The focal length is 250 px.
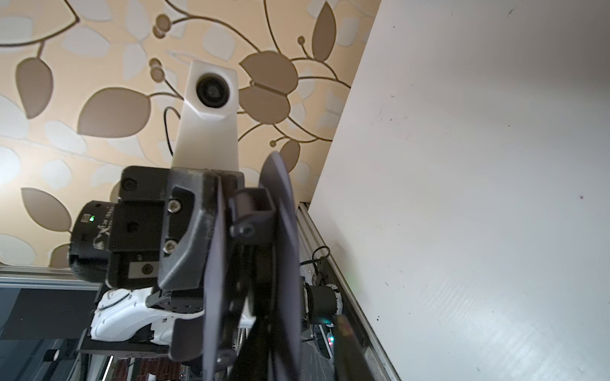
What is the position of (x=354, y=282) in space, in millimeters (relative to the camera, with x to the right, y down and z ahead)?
(90, 157, 468)

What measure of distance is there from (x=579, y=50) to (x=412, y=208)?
0.712 feet

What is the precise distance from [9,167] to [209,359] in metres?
0.735

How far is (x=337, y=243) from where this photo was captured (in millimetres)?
544

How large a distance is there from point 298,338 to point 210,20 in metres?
0.605

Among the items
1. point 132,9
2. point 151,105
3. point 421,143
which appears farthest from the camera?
point 151,105

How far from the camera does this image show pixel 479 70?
30.6cm

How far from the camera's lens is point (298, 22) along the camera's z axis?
55.8 centimetres

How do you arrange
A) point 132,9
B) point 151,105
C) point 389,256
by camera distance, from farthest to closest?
point 151,105 > point 132,9 > point 389,256

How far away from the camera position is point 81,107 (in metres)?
0.513

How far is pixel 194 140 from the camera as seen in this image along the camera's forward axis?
20.4 cm

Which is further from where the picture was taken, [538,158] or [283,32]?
[283,32]

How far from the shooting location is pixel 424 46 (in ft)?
1.291

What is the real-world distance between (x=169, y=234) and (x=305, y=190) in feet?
1.932

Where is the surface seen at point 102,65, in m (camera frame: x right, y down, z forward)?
(-0.404, -0.233, 0.494)

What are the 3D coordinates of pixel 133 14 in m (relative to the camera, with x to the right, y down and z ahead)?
(-0.331, -0.314, 0.477)

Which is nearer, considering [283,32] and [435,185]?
[435,185]

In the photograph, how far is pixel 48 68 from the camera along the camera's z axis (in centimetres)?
47.3

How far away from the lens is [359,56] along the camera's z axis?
620 millimetres

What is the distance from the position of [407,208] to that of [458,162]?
0.306ft

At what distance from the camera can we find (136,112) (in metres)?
0.545

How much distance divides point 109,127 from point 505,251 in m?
0.713

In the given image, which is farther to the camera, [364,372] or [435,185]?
[435,185]
